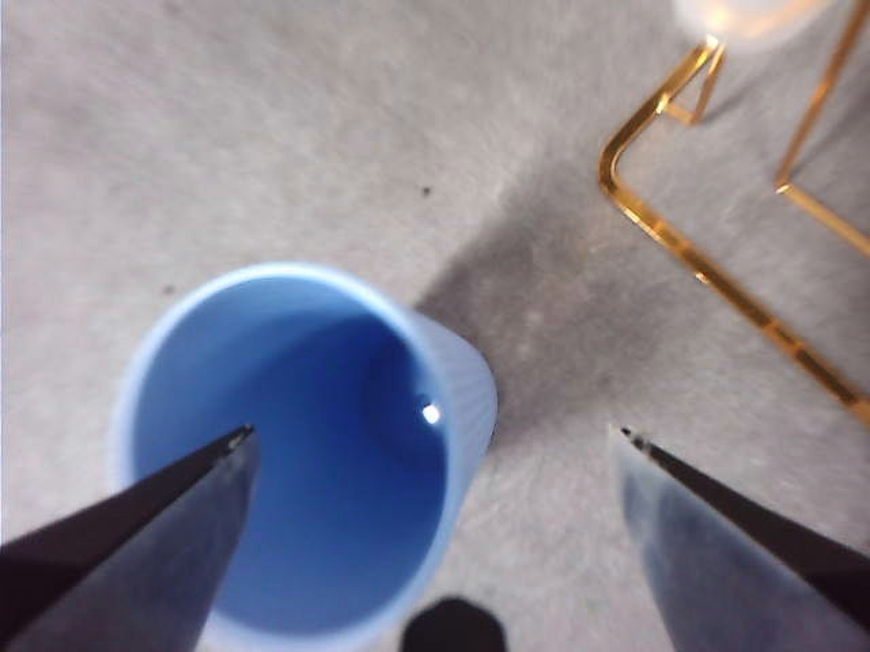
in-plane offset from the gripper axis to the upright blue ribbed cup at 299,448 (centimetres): 4.6 to the left, then 3.6 down
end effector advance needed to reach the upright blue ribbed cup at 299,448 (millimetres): 53
